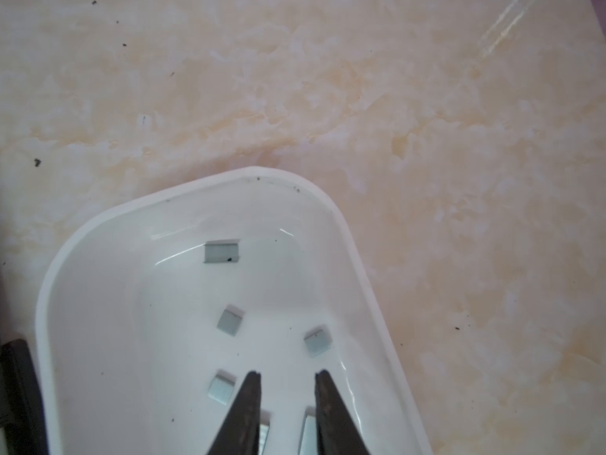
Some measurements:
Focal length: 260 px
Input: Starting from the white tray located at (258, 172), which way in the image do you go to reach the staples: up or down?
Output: down
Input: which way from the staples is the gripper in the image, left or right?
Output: right
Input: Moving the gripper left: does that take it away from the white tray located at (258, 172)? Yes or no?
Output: no
